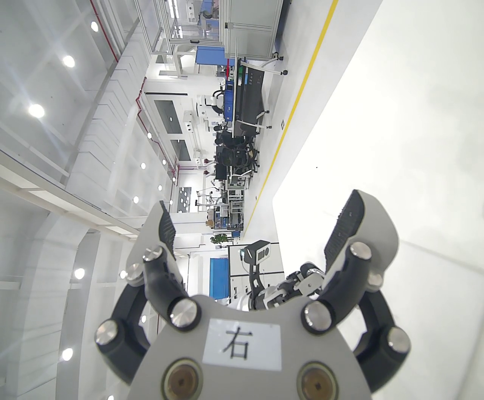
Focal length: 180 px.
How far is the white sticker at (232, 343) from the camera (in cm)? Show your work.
Physical size ≈ 2.2 cm
Opposite edges: (206, 341), (281, 348)
Size in the image = sqrt((281 - 206)^2 + (348 - 341)^2) = 75 px
Distance = focal length * physical size / size in the image = 180 * 2.2 / 75 = 5.3 cm
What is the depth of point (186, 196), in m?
6.039
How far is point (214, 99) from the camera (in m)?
3.872
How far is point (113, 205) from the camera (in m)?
3.653
